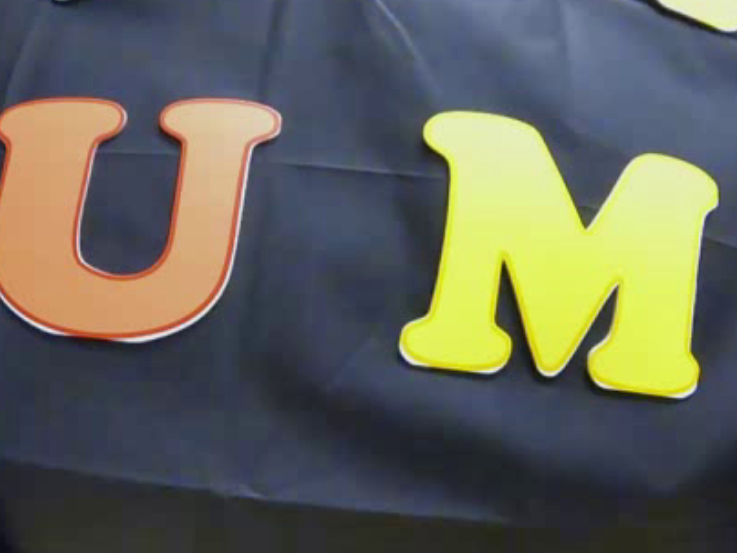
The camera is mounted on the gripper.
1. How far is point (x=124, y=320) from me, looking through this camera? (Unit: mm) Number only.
584
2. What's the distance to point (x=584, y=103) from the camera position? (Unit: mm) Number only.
634
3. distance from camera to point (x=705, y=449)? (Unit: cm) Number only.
62.6
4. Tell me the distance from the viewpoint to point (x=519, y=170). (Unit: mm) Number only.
613
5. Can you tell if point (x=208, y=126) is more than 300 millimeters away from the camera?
Yes.
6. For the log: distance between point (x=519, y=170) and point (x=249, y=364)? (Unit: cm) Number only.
37.1
